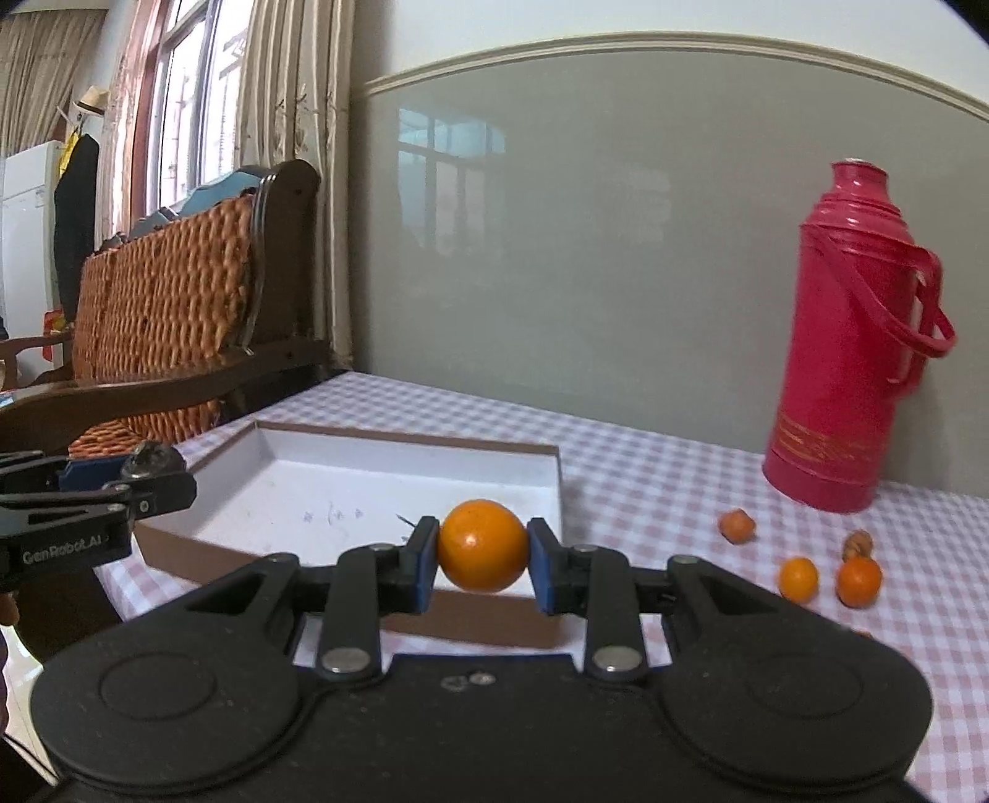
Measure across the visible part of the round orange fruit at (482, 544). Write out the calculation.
Physical span ≈ 2.6 cm
Opposite edges: (479, 592), (486, 499)
Apparent span = √((486 - 479)² + (592 - 499)²) = 93 px
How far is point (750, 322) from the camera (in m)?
0.471
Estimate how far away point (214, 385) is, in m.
0.551
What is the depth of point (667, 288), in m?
0.513
